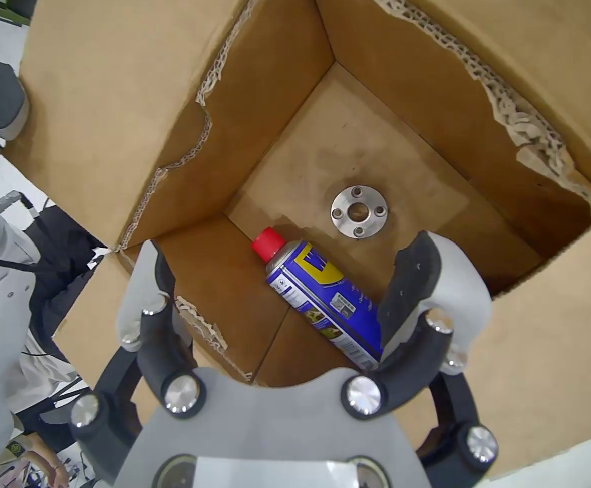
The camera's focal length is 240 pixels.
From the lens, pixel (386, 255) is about 0.278 m away.
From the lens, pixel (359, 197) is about 0.259 m away.
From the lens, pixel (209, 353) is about 0.188 m away.
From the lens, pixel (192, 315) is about 0.198 m away.
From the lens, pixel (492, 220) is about 0.242 m away.
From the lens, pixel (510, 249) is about 0.246 m away.
